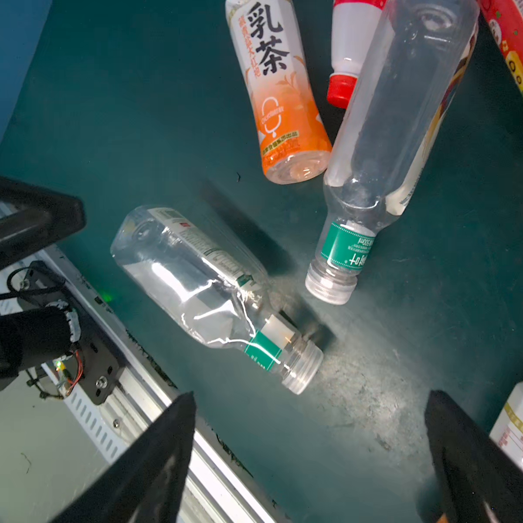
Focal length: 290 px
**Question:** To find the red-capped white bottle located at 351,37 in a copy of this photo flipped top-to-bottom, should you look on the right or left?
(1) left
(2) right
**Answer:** (2) right

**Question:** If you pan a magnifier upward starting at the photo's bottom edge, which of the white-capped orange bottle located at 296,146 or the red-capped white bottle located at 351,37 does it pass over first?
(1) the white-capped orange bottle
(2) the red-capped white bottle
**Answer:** (1) the white-capped orange bottle

